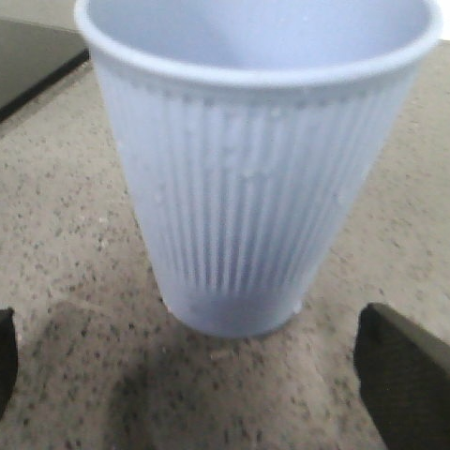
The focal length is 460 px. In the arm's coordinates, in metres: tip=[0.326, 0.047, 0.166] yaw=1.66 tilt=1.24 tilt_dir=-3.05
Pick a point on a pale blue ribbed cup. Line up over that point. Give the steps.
Pale blue ribbed cup: pixel (254, 108)
Going straight down, the gripper lands at: (196, 418)
Offset right in the image ≈ 0.012 m
Offset up in the image ≈ 0.005 m
Image right, in the arm's axes = (cos(yaw), sin(yaw)) = (cos(1.66), sin(1.66)) = (-0.089, 0.996)
Image up, in the arm's axes = (-sin(yaw), cos(yaw)) = (-0.996, -0.089)
Move = offset right * image right + offset up * image up = 0.012 * (-0.089, 0.996) + 0.005 * (-0.996, -0.089) = (-0.006, 0.012) m
Target = tip + move = (0.326, 0.047) + (-0.006, 0.012) = (0.320, 0.059) m
Length of the move = sqrt((-0.006)^2 + 0.012^2) = 0.013 m
Lined up already (within 0.02 m)? 0.013 < 0.02, so yes
